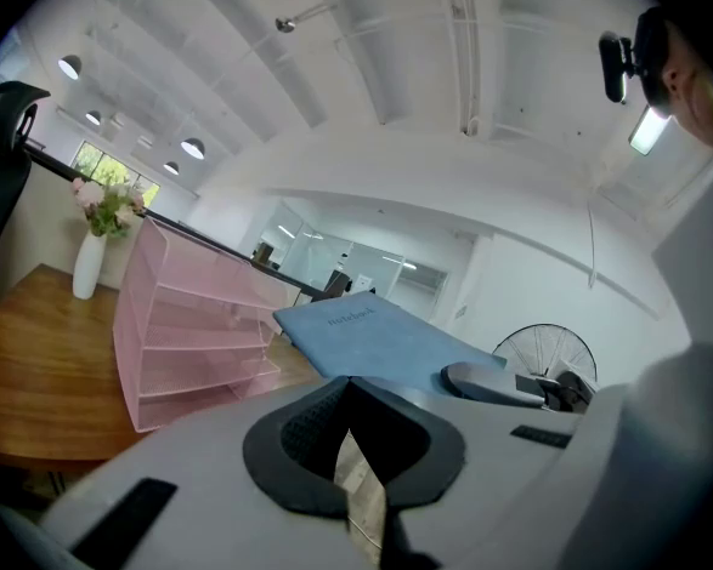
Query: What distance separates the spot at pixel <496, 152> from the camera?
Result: 1.48 metres
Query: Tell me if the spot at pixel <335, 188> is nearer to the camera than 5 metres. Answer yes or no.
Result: yes
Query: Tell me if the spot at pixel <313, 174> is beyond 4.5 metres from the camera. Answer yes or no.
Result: no
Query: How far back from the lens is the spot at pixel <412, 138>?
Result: 1.91 metres
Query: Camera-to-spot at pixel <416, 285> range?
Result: 3.81 metres
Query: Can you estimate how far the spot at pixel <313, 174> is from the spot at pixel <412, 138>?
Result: 1.38 metres
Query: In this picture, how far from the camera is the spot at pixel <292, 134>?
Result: 2.84 metres
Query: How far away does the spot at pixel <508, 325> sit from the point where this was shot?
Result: 1.19 metres
